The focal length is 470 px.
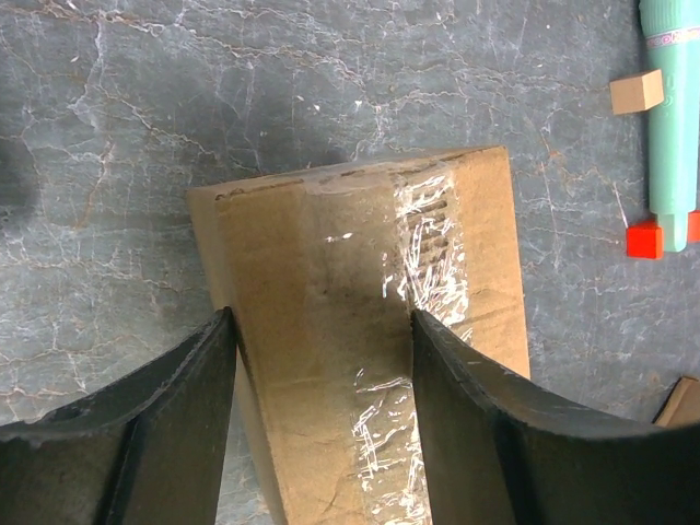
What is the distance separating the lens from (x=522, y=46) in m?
0.323

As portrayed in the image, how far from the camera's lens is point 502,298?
15.9 centimetres

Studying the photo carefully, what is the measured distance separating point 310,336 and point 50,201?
14.3cm

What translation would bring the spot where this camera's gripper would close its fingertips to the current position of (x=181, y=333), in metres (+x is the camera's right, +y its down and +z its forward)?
(-0.077, 0.016, 0.085)

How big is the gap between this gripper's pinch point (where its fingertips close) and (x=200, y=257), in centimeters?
11.0

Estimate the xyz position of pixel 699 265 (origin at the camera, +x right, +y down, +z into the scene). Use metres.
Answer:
(0.343, 0.003, 0.477)

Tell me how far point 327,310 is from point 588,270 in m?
0.324

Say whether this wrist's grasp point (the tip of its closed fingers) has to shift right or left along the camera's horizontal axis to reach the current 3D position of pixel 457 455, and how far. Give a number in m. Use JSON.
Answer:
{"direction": "right", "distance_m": 0.030}

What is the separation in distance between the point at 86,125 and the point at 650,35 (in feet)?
1.311

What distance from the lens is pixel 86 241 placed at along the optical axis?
0.208m

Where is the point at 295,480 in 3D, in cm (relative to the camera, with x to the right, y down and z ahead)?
(-1.7, 6.7, 14.3)

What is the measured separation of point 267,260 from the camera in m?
0.127

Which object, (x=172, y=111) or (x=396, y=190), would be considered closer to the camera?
(x=396, y=190)

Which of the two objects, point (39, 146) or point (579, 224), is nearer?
point (39, 146)

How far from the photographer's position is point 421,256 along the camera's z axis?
0.466 feet

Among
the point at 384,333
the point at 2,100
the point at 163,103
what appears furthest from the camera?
the point at 163,103

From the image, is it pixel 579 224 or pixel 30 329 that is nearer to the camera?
pixel 30 329

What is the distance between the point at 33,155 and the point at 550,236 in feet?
1.089

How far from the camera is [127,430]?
65 mm

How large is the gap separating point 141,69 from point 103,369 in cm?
14.0

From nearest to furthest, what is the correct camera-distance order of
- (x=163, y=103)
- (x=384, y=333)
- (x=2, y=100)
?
1. (x=384, y=333)
2. (x=2, y=100)
3. (x=163, y=103)

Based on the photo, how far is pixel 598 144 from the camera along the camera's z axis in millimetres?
377

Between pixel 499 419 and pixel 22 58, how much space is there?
0.732 ft

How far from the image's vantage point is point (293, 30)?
0.243 metres

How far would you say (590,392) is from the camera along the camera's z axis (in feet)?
1.355

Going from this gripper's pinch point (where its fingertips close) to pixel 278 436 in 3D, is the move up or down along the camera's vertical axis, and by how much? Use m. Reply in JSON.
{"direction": "down", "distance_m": 0.033}

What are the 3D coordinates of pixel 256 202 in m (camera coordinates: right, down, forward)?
(-0.025, -0.016, 0.123)
